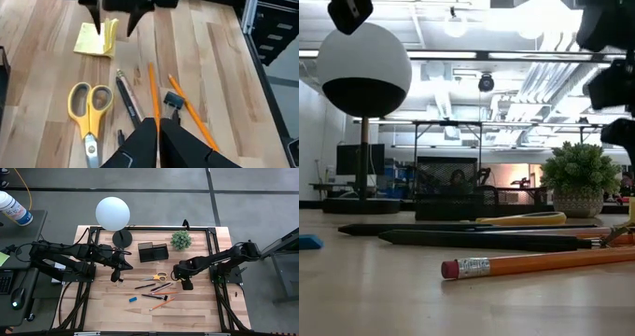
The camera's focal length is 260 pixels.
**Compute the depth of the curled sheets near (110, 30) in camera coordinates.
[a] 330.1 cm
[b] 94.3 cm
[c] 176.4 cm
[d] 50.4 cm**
d

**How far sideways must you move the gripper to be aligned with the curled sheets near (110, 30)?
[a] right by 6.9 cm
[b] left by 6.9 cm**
b

